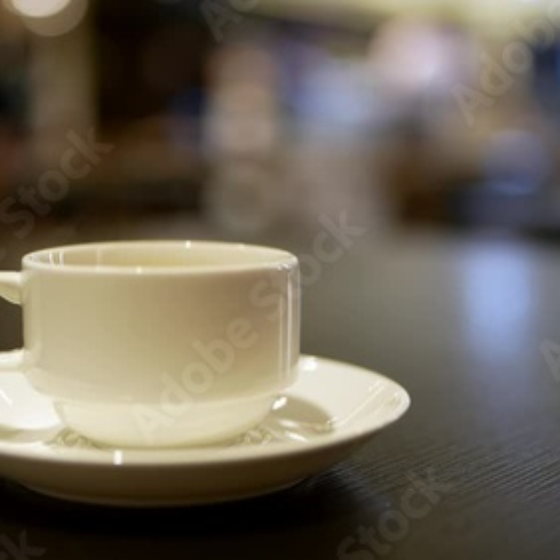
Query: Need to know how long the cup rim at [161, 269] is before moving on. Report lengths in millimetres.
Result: About 83 mm.
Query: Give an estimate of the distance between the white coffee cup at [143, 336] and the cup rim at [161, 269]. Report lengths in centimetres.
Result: About 2.4 cm.
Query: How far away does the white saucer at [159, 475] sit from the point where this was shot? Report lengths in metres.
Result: About 0.390 m.
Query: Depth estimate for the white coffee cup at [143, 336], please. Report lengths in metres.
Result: About 0.425 m.
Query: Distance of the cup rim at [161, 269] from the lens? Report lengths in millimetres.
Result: About 440 mm.
